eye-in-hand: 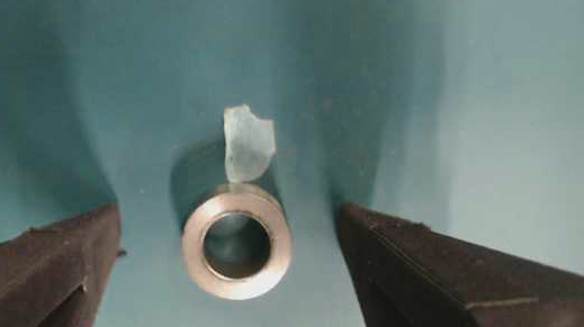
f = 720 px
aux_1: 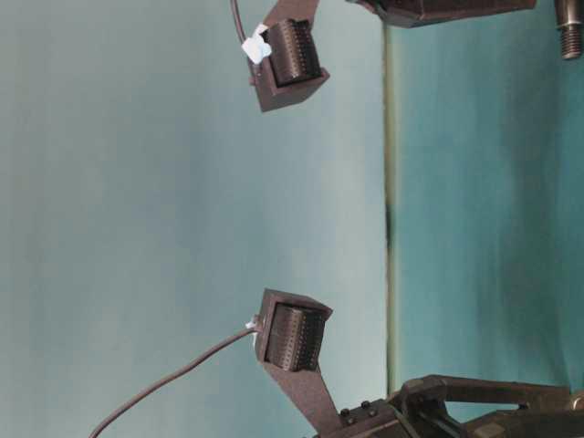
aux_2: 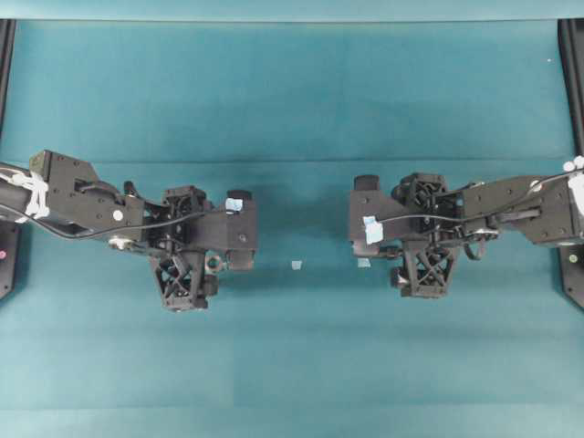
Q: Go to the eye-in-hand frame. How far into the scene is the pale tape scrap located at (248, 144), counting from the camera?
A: 5.8 inches
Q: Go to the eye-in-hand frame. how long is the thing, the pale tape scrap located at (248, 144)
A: 0.6 inches
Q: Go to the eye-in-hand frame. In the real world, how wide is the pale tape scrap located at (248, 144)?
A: 0.4 inches
